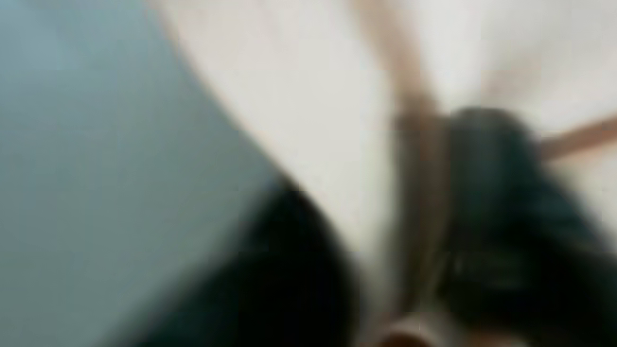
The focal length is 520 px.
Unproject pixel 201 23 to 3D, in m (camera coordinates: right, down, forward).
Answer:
(-0.020, -0.029, 0.108)

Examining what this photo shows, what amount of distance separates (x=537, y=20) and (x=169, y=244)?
9.3 centimetres

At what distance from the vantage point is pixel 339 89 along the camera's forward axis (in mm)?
108

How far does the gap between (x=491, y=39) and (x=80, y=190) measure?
0.09m

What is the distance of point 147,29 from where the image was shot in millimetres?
113

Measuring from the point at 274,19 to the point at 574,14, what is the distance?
0.211 ft

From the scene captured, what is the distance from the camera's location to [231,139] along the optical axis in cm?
11.1

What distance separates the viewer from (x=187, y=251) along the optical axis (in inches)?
4.72

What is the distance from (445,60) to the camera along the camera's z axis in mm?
106

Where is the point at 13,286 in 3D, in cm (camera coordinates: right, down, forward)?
(-5.9, 2.3, 12.3)

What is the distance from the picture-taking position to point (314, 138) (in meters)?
0.11

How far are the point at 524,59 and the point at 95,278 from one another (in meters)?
0.10

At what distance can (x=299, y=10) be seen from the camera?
107 millimetres

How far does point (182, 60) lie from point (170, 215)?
33 millimetres

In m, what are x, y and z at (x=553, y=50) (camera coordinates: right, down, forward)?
(0.054, -0.027, 0.105)

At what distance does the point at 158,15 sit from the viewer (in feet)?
0.37

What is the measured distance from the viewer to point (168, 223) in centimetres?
11.9
